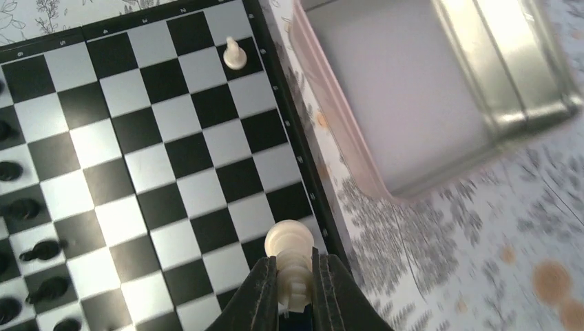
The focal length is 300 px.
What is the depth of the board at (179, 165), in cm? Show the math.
True size ≈ 22.5 cm
Endpoints: (21, 165), (313, 165)
Size in the image = 313 − 21 = 292 px
Depth = focal length × true size ÷ size in the image = 300 × 22.5 ÷ 292 = 23.1 cm
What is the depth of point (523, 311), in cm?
27.7
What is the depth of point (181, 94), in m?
0.237
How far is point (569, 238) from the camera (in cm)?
28.5
